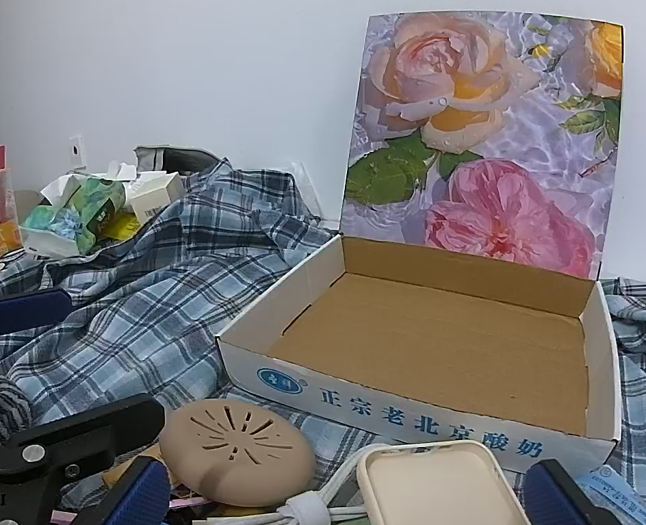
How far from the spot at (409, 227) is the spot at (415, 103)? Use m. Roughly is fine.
approx. 0.14 metres
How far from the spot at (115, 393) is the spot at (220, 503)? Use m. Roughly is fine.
approx. 0.14 metres
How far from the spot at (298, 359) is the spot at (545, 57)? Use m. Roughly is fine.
approx. 0.38 metres
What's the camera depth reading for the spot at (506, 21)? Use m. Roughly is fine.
approx. 0.37 metres
